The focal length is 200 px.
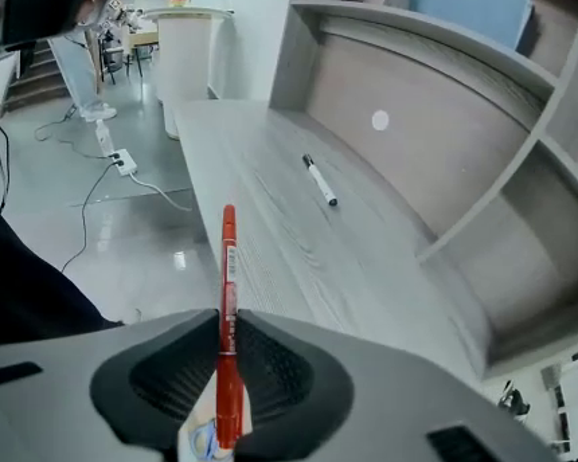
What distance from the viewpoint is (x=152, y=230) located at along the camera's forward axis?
0.923 metres

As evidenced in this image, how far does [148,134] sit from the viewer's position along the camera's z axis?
40.58 inches

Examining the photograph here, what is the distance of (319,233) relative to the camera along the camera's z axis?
12.70 inches

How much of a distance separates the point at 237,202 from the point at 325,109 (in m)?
0.495

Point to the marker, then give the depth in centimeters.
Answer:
(321, 180), 39.2 centimeters

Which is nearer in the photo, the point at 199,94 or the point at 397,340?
the point at 397,340

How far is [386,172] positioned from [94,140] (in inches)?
62.48

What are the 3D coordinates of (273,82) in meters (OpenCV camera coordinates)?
(-0.026, -0.471, 0.554)

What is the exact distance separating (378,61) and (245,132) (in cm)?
38.6

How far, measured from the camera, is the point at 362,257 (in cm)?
32.1

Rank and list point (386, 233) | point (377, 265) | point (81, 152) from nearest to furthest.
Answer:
point (377, 265), point (386, 233), point (81, 152)

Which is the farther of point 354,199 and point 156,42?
point 156,42

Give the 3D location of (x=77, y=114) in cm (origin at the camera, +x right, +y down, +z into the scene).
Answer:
(-176.5, -101.1, 94.8)

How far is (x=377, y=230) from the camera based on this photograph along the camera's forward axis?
37.3 centimetres

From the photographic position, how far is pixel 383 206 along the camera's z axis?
43.2 centimetres

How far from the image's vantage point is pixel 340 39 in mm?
452

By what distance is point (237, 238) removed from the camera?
0.875 feet

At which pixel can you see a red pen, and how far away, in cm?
[227,314], 11.2 cm

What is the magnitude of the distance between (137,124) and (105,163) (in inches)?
21.38
